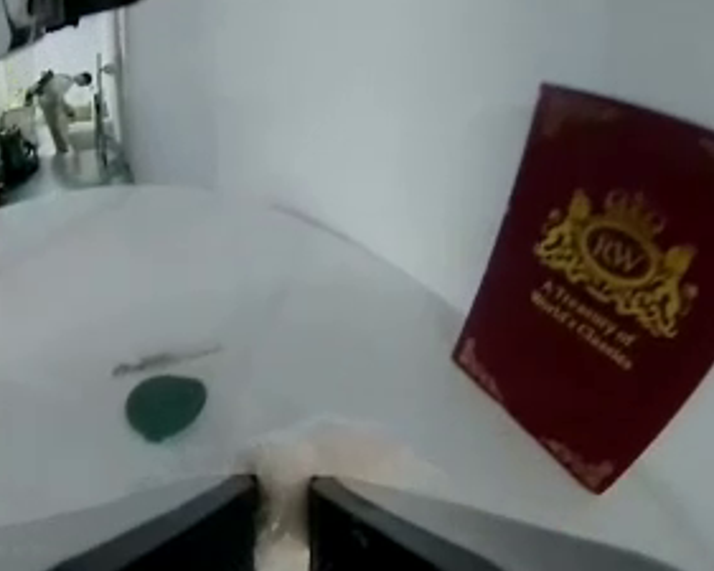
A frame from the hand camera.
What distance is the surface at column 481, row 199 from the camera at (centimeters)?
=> The surface at column 481, row 199 has a depth from the camera of 35.1 cm.
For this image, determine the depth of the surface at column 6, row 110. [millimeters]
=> Seen from the camera, the surface at column 6, row 110 lies at a depth of 2402 mm.
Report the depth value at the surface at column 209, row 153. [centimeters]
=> From where the picture was taken, the surface at column 209, row 153 is about 96.7 cm away.
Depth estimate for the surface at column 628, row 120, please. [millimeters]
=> The surface at column 628, row 120 appears at a camera distance of 184 mm.
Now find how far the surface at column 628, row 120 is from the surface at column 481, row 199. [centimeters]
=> The actual distance between the surface at column 481, row 199 and the surface at column 628, row 120 is close to 17.1 cm.
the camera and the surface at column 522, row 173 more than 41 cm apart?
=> No.
